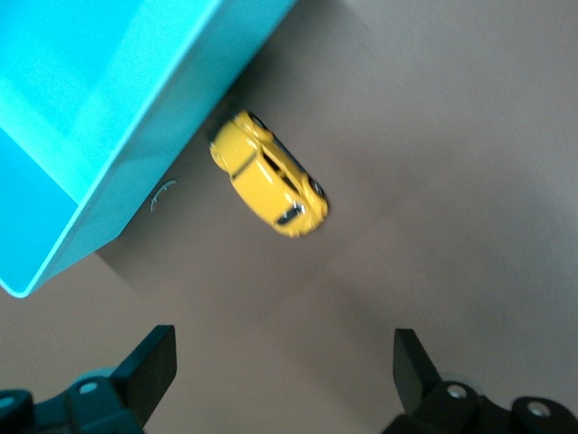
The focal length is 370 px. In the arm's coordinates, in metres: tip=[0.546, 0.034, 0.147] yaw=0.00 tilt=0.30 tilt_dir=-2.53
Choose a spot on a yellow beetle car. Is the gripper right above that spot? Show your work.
Yellow beetle car: pixel (268, 178)
Spot straight below the gripper: (342, 235)
Offset right in the image ≈ -0.050 m
Offset up in the image ≈ 0.054 m
Image right, in the arm's axes = (cos(yaw), sin(yaw)) = (cos(0.00), sin(0.00)) = (1.000, 0.000)
Image up, in the arm's axes = (-sin(yaw), cos(yaw)) = (0.000, 1.000)
Move = offset right · image right + offset up · image up = -0.050 · (1.000, 0.000) + 0.054 · (0.000, 1.000) = (-0.050, 0.054) m
New position = tip + move = (0.546, 0.034) + (-0.050, 0.054) = (0.496, 0.088) m
Length of the move = √((-0.050)² + 0.054²) = 0.074 m
Lined up (within 0.02 m)? 0.074 ≥ 0.02, so no
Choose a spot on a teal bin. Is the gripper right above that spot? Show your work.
Teal bin: pixel (117, 65)
Spot straight below the gripper: (342, 235)
Offset right in the image ≈ -0.196 m
Offset up in the image ≈ 0.144 m
Image right, in the arm's axes = (cos(yaw), sin(yaw)) = (cos(0.00), sin(0.00)) = (1.000, 0.000)
Image up, in the arm's axes = (-sin(yaw), cos(yaw)) = (0.000, 1.000)
Move = offset right · image right + offset up · image up = -0.196 · (1.000, 0.000) + 0.144 · (0.000, 1.000) = (-0.196, 0.144) m
New position = tip + move = (0.546, 0.034) + (-0.196, 0.144) = (0.350, 0.178) m
Length of the move = √((-0.196)² + 0.144²) = 0.243 m
Lined up (within 0.02 m)? 0.243 ≥ 0.02, so no
